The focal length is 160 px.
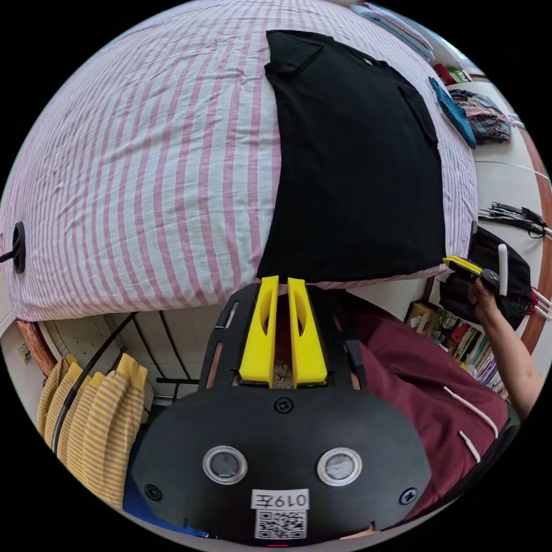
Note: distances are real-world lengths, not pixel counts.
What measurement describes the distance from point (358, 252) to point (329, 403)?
12.51 inches

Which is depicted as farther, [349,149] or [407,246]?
[407,246]

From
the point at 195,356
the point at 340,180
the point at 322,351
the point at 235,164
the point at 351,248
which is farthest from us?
the point at 195,356

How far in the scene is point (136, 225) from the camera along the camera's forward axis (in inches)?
8.19

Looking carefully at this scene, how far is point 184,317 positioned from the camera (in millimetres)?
945

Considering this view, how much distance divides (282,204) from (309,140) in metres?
0.138

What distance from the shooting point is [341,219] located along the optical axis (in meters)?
0.280

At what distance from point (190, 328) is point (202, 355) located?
0.880ft

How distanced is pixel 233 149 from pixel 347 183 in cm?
21.6

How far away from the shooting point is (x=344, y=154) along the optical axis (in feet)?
0.806

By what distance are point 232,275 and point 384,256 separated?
0.336 meters

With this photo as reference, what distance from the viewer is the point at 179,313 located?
92.4 centimetres

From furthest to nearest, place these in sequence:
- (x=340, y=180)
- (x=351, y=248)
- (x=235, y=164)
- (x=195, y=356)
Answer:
(x=195, y=356), (x=351, y=248), (x=340, y=180), (x=235, y=164)

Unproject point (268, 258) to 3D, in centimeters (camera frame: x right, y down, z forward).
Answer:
(-1.6, -3.6, 27.9)

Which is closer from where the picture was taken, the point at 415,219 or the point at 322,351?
the point at 322,351

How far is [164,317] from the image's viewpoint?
2.981ft

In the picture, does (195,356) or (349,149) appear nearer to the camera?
(349,149)

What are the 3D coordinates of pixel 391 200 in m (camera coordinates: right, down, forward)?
(0.261, -0.179, 0.293)

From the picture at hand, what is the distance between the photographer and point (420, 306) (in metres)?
1.416

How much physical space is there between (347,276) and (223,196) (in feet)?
0.933

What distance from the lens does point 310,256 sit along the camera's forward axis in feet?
0.954

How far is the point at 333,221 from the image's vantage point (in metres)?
0.278

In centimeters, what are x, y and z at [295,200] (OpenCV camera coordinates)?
(3.0, -13.3, 25.5)
